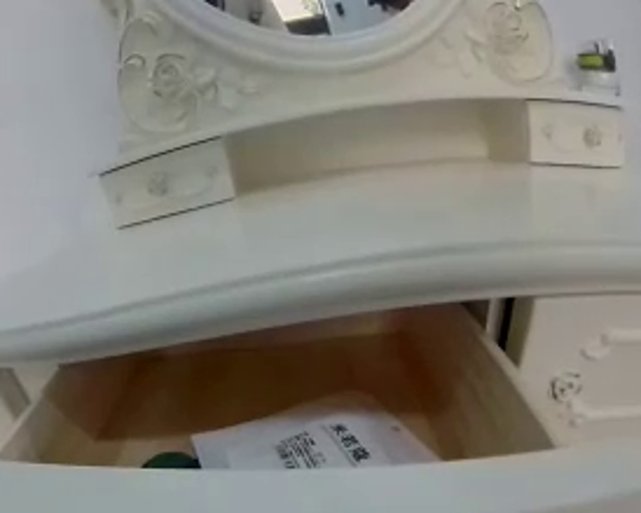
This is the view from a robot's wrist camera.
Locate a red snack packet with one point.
I'd need a view that shows the red snack packet, and this one doesn't.

Point to the white printed packet, then give the depth in cm.
(x=319, y=441), 23.7cm

